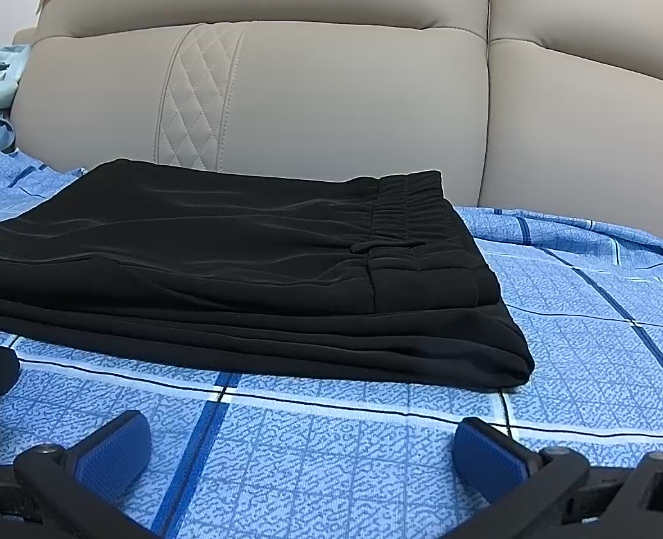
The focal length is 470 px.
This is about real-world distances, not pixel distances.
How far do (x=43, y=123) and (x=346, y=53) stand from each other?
0.417 meters

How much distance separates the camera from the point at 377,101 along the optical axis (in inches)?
19.59

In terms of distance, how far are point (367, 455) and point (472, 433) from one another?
3.5 cm

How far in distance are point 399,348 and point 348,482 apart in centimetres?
5.9

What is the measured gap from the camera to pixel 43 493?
2.52 inches

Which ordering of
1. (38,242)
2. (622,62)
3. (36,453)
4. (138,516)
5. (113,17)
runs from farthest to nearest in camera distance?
(113,17) → (622,62) → (38,242) → (138,516) → (36,453)

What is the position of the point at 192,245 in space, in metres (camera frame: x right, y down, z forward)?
(-0.070, -0.013, 0.237)

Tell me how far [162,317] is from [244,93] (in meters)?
0.388

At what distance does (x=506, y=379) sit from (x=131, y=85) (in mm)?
544

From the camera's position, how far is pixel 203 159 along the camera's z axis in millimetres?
515

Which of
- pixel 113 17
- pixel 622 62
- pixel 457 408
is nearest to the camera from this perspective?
pixel 457 408

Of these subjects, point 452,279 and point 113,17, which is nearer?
point 452,279

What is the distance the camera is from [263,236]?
0.247 metres

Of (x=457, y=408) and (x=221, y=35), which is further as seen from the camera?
(x=221, y=35)

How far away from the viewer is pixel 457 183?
50.1 cm

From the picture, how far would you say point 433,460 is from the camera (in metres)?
0.144

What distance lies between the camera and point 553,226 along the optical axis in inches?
17.66

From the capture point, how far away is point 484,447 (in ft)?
0.370

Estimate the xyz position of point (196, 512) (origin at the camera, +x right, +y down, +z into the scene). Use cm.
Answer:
(-3.8, 6.8, 11.9)

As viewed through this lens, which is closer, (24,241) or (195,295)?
(195,295)

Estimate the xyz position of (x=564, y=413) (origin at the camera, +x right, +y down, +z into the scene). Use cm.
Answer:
(9.1, 5.4, 16.5)

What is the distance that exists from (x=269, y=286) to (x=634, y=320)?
0.216 m

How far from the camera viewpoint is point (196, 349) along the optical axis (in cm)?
17.7
